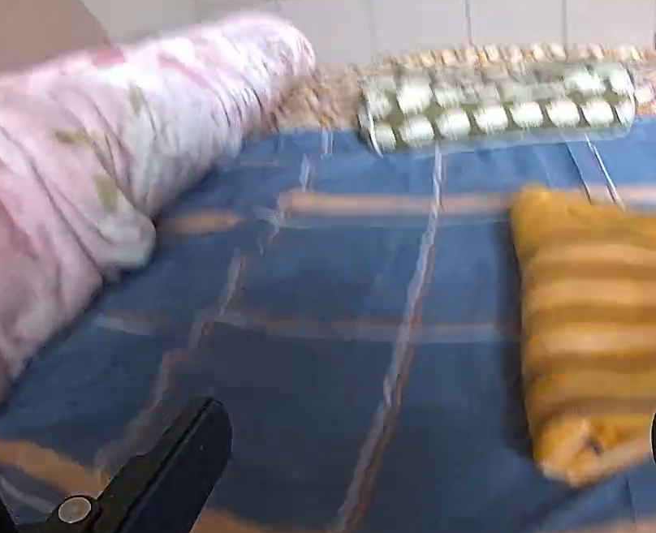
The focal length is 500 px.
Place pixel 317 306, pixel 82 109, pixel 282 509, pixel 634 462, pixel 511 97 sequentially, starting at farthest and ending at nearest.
pixel 511 97 → pixel 82 109 → pixel 317 306 → pixel 282 509 → pixel 634 462

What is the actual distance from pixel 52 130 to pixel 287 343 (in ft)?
1.10

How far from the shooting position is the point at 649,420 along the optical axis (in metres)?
0.22

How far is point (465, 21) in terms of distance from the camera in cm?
193.0

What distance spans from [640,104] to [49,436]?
40.25 inches

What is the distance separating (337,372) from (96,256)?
0.30m

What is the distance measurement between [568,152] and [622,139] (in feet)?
0.34

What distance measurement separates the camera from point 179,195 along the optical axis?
700 mm

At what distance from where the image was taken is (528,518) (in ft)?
0.76

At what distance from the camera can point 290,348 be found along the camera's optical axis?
1.319 ft

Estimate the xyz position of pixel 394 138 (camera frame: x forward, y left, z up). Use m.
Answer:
(0.687, -0.090, 0.182)

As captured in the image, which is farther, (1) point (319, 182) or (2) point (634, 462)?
(1) point (319, 182)

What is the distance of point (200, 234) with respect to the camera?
0.59 meters

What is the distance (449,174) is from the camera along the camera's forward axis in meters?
0.63

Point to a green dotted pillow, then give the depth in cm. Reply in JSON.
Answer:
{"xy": [496, 106], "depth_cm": 64.5}

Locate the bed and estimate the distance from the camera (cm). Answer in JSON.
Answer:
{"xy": [366, 297], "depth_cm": 44.1}

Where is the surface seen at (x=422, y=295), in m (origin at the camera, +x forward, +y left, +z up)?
(0.427, -0.082, -0.025)

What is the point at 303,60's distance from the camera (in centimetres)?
124.8

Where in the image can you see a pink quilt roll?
(2, 216)

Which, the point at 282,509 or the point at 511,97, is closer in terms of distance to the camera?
the point at 282,509
